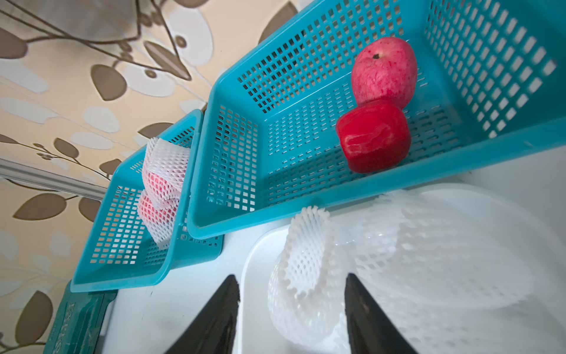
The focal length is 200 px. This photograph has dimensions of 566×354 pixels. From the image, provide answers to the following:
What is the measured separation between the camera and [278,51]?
0.301 m

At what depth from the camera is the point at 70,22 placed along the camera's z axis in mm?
276

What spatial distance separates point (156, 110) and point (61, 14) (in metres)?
0.170

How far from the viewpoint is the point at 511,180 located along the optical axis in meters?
0.174

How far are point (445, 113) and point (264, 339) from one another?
0.297 metres

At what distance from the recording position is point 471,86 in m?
0.191

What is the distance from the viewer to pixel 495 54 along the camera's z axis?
0.525ft

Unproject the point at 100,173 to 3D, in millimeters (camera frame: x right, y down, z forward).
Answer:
(-569, -2, 600)

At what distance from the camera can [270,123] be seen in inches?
15.27

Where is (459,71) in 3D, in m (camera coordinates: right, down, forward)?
(0.178, -0.099, 0.204)

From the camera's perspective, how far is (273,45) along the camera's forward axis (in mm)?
293

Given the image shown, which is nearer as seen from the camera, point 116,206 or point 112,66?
point 112,66

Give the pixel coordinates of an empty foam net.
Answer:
(306, 276)

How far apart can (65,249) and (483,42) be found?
98.9 centimetres

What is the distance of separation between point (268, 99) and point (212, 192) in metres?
0.192

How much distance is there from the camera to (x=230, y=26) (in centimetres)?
29.5

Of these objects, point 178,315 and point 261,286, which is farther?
point 178,315

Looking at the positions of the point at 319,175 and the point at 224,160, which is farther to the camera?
the point at 224,160
